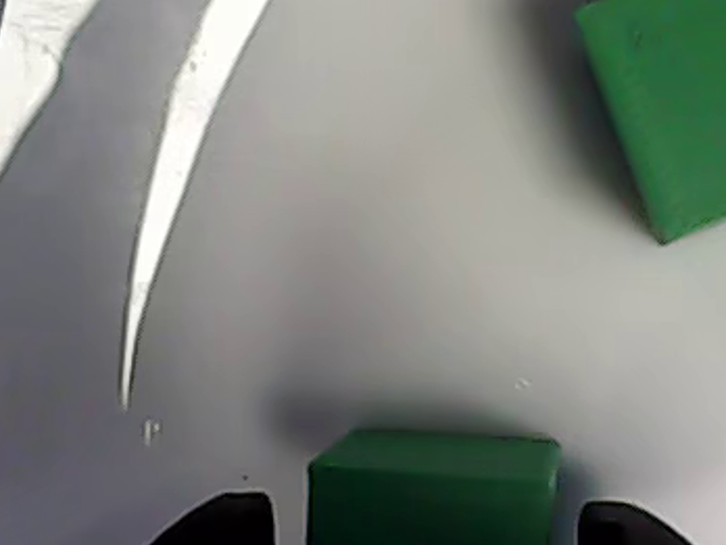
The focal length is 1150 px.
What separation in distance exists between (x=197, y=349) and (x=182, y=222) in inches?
0.51

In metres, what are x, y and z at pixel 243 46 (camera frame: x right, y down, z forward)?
(-0.012, -0.023, 0.114)

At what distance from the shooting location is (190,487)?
0.118m

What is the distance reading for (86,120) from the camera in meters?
0.115

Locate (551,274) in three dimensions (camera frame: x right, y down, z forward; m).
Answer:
(0.018, 0.000, 0.112)

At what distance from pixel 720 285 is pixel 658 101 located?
24mm

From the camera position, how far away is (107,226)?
0.116 metres

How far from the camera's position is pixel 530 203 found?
11.2cm

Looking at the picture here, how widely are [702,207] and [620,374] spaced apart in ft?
0.077

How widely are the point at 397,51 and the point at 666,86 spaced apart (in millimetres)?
29

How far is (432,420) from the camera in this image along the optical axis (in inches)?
4.50

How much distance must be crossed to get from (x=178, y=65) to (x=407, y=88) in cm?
2.4

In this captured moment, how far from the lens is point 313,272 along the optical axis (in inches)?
4.51

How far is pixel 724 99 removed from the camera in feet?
0.308

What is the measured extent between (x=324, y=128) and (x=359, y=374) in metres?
0.025

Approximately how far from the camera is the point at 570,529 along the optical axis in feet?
0.372

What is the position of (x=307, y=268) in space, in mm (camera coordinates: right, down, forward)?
(-6, 0, 115)

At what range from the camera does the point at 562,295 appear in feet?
0.367
